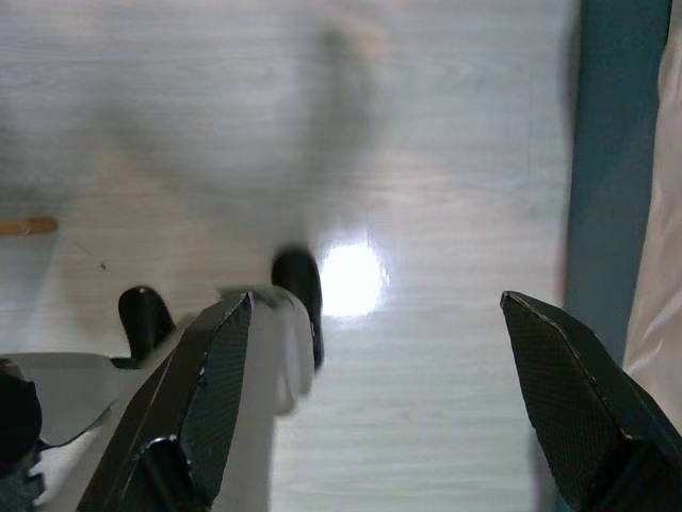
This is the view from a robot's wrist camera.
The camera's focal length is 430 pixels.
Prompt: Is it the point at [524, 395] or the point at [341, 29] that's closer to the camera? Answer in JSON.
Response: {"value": "point at [524, 395]"}

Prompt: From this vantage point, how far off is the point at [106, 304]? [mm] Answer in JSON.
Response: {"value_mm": 620}

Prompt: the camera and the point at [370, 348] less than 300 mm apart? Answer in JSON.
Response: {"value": false}

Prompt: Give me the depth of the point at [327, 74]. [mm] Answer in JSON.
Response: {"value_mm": 568}

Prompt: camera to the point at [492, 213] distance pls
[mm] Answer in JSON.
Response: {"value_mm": 598}

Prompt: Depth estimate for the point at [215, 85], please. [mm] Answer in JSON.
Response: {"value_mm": 574}

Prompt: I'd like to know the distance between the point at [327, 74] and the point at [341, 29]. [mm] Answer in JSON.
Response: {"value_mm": 58}

